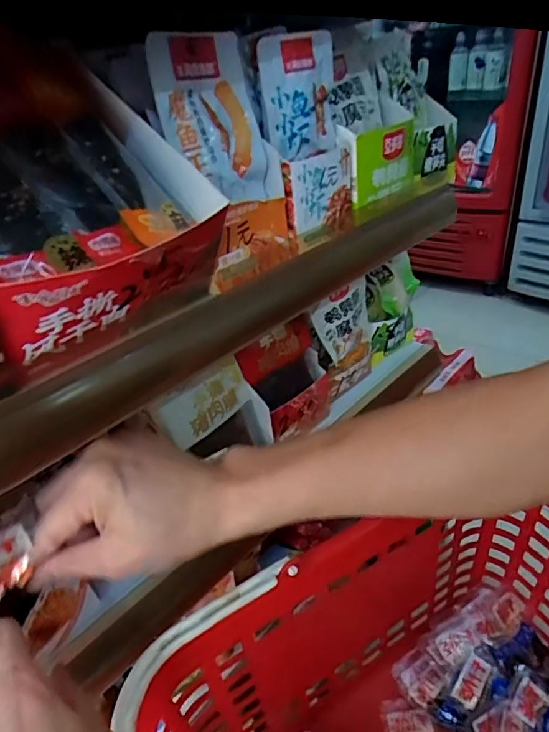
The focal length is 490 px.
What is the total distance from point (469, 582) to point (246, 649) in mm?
313

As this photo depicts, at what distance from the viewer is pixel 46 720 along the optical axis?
0.752 feet

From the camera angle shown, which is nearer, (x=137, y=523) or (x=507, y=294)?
(x=137, y=523)

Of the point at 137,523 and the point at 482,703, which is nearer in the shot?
the point at 137,523

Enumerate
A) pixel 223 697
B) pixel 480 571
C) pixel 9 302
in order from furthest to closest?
pixel 480 571
pixel 223 697
pixel 9 302

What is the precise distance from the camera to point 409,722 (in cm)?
51.0

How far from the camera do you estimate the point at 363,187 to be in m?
0.406

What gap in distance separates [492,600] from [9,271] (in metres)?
0.594

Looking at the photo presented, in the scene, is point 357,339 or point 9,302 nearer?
point 9,302

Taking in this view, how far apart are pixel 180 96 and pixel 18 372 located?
190 millimetres

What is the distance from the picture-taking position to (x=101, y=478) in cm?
26.9

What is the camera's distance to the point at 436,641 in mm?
528

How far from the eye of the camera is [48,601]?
0.320 m

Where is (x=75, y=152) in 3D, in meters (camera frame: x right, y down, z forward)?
(-0.109, -0.117, 0.267)

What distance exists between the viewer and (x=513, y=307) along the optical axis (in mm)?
2017

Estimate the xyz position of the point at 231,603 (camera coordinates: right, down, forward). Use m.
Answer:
(-0.033, 0.185, 0.380)

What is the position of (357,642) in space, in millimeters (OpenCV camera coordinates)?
(89, 296, 522)

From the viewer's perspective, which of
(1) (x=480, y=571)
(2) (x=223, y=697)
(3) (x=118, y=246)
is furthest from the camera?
(1) (x=480, y=571)

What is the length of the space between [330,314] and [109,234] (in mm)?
289

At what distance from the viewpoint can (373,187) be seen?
0.416m

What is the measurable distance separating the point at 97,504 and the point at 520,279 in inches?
80.33

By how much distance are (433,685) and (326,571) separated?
236 mm

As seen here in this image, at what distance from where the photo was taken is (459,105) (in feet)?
5.554
